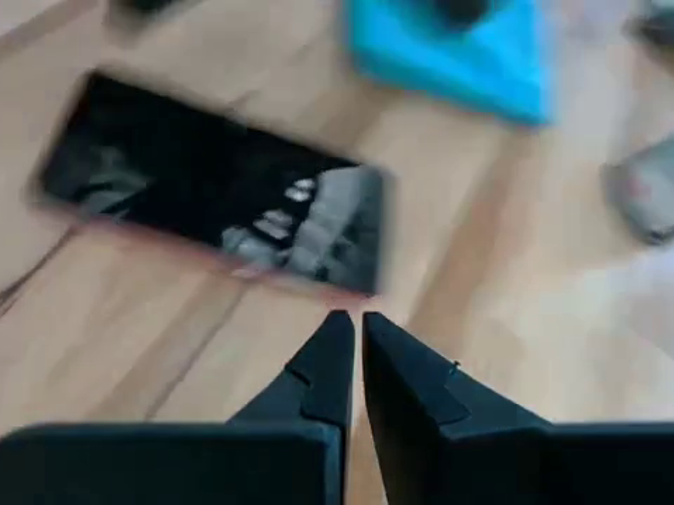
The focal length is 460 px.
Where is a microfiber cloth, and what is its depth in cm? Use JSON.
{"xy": [478, 65], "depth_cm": 26.8}
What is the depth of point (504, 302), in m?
0.219
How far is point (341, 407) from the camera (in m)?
0.063
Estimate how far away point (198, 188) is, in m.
0.190
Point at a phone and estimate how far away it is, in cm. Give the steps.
Position in the image: (156, 166)
Edge pixels: (60, 132), (380, 244)
Apparent span = sqrt((380 - 60)**2 + (244 - 132)**2) = 339 px
Actual span ~ 14.0 cm
Depth = focal length * actual span / apparent span = 460 * 14.0 / 339 = 19.0 cm
